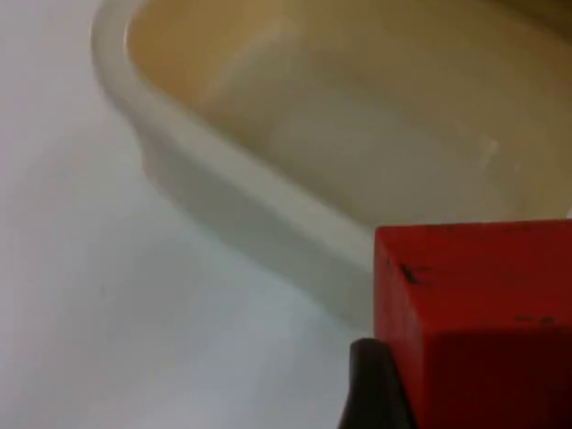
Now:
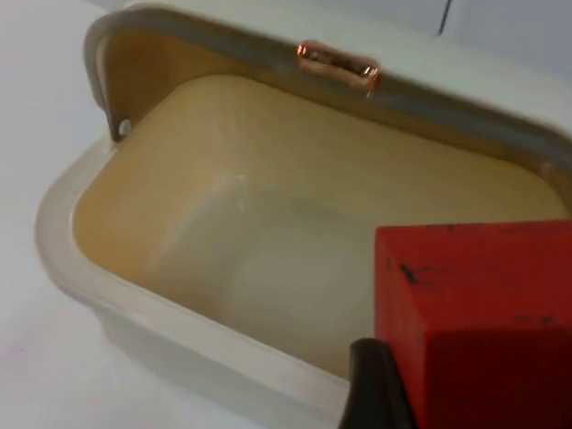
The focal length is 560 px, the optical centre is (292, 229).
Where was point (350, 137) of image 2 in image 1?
[412, 8]
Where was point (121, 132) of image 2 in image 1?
out of view
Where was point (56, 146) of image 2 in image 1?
out of view
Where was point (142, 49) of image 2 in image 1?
out of view
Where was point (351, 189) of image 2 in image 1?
[402, 66]
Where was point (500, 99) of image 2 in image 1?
out of view
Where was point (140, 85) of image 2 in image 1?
out of view
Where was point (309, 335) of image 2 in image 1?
[337, 202]
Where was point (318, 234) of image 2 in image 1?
[361, 109]
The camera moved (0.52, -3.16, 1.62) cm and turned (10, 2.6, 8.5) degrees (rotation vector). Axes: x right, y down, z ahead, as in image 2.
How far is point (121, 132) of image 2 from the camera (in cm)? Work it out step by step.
Same point in image 1: out of view, so can't triangulate
Depth by eye ≈ 41.4 cm
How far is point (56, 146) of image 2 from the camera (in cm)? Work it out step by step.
Same point in image 1: out of view, so can't triangulate
Depth by eye ≈ 61.0 cm
